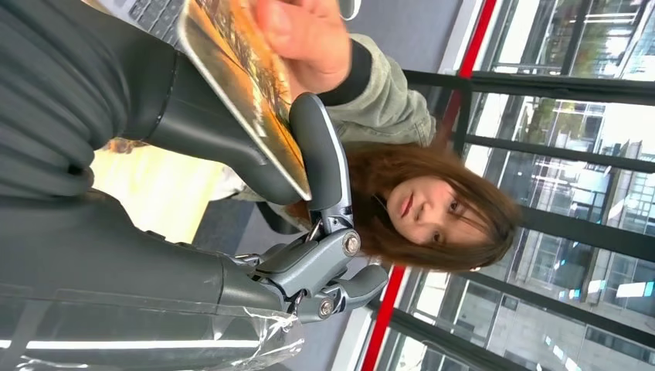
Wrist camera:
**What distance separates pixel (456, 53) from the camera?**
384.3 cm.

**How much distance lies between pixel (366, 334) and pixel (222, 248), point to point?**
241.9 cm.

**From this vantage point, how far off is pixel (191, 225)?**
60.8 cm.

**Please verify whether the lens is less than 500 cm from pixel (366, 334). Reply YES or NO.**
YES.

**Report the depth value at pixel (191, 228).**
60.9 cm.

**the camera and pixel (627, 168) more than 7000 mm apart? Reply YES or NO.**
NO.

